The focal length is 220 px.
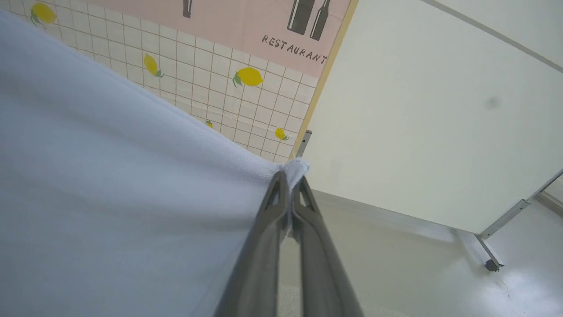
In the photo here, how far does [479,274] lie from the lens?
38.74 inches

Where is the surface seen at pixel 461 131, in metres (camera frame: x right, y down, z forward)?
(0.693, -0.101, 0.820)

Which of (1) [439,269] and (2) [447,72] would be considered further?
(1) [439,269]

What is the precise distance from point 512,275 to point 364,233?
0.791m

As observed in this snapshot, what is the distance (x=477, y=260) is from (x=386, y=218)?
48.6cm

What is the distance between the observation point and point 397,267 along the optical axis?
3.020 feet

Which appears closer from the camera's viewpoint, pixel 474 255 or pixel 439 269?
pixel 439 269

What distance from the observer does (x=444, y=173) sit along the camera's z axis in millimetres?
931

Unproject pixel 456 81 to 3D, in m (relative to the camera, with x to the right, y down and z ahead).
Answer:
(0.598, -0.260, 0.725)

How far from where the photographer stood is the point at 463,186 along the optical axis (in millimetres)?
963

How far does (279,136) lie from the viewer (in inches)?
27.60

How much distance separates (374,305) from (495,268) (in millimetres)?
742

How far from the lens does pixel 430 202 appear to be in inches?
40.47

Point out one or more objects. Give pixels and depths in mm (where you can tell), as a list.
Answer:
- garment [110,185]
- plain white partition [440,110]: 784 mm

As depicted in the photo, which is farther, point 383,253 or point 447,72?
point 383,253

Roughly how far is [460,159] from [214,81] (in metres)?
1.001

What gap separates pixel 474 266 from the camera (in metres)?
1.017

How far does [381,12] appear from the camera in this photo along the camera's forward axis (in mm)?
636
